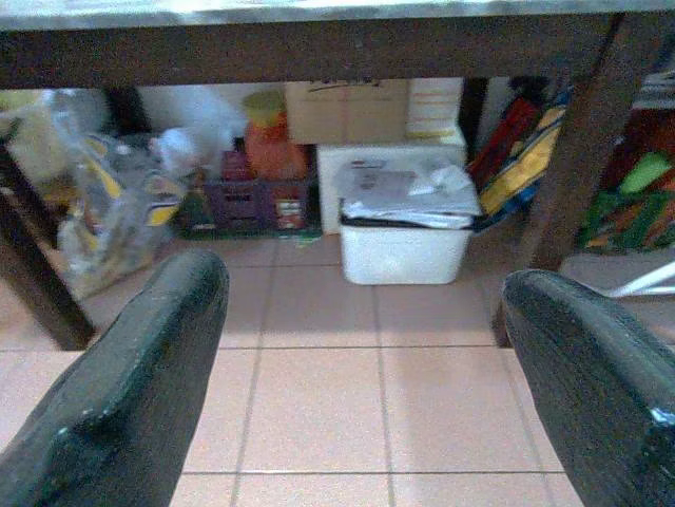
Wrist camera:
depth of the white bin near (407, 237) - 95 centimeters
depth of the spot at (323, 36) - 51 centimeters
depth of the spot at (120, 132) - 122 centimeters
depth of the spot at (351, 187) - 96 centimeters
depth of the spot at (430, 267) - 102 centimeters
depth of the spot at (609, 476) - 7 centimeters
